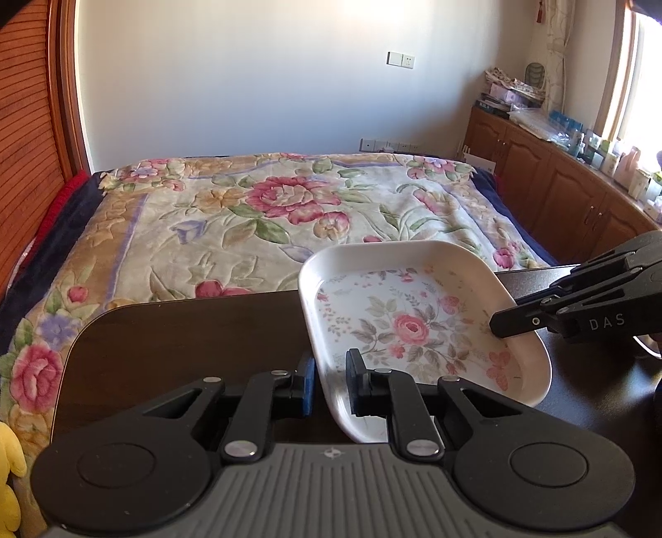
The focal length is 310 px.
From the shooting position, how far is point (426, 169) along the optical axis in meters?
1.06

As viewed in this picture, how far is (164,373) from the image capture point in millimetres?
148

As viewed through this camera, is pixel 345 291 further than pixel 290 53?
No

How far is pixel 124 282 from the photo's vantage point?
19.57 inches

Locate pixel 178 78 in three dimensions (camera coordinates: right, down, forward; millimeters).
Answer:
(-834, -1116, 1205)

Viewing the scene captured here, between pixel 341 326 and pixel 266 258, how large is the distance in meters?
0.47

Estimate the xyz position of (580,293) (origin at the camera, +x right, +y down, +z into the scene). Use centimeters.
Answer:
(13.1, 0.3, 12.5)

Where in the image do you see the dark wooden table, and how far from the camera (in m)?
(186, 331), 0.169 m

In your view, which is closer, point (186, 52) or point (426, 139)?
point (186, 52)

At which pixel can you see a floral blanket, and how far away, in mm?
[269,207], 767 mm

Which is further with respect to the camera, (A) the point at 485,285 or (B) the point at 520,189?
(B) the point at 520,189

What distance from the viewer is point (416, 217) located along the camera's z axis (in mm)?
821

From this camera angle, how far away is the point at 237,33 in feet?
3.68

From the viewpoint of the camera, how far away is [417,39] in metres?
1.31

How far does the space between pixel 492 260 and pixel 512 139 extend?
3.860ft

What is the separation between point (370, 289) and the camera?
0.673ft

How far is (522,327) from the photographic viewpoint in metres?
0.17

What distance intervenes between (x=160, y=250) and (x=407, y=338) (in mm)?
589

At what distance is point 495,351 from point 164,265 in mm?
595
